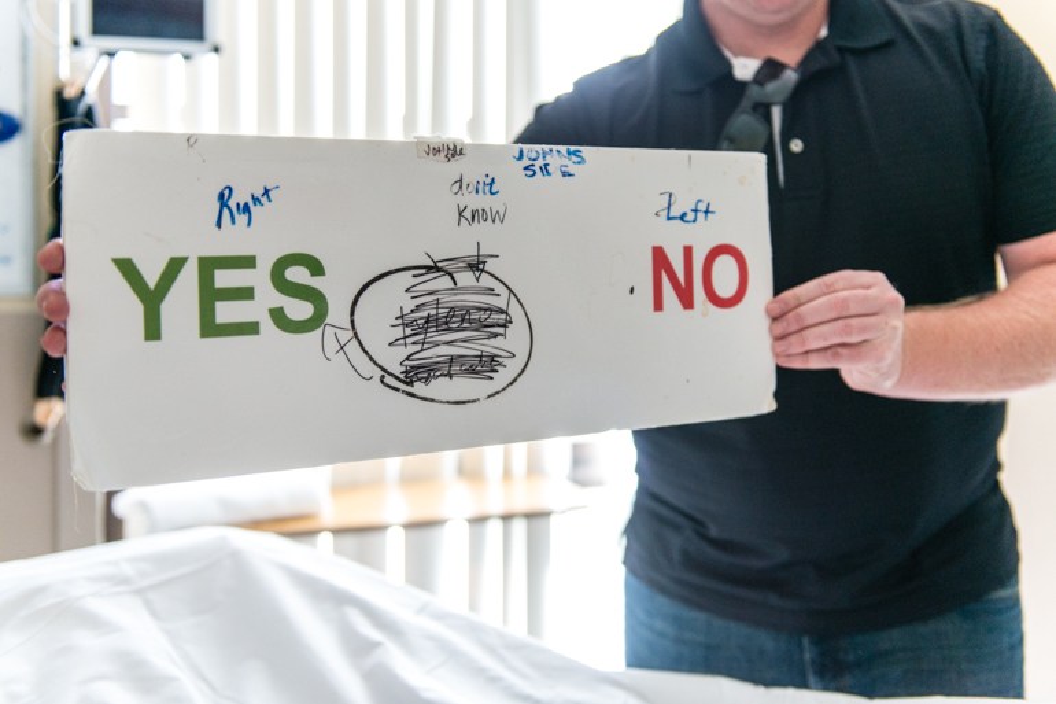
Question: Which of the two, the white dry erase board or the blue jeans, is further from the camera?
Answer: blue jeans

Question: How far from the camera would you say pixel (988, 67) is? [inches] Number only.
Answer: 49.8

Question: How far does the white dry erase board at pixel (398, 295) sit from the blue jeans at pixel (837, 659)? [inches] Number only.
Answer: 24.2

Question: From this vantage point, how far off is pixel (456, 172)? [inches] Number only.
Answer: 39.4

